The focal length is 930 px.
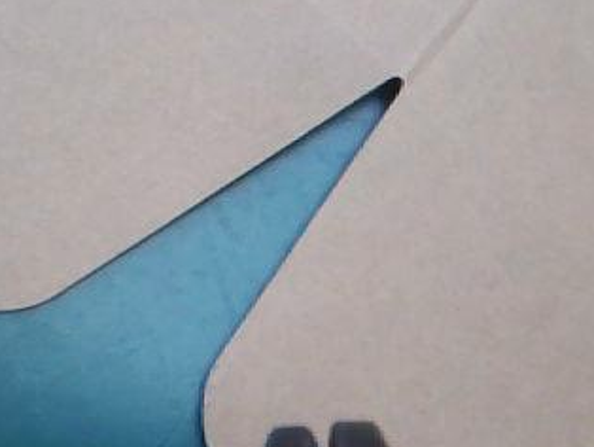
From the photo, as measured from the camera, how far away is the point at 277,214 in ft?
0.69

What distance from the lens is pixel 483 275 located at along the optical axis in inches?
8.56

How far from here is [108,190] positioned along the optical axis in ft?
0.67

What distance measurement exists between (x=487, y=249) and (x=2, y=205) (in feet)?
0.36

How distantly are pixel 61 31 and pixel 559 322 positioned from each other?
0.432 feet

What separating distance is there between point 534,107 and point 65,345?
124mm

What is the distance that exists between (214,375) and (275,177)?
1.85 inches

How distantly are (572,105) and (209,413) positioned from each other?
0.12m

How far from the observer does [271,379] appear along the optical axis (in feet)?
0.67

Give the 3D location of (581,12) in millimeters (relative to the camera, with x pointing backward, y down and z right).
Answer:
(-237, -53, 72)

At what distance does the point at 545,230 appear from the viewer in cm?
22.3

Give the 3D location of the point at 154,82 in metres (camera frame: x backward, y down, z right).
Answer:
(-0.212, -0.032, -0.032)

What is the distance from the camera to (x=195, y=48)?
215 millimetres

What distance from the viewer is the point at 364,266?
8.37 inches

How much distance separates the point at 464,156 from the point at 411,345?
0.156ft

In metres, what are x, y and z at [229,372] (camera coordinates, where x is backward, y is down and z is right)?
(-0.201, 0.032, -0.014)

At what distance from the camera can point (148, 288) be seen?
202 millimetres

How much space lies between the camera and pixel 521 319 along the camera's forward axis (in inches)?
8.54
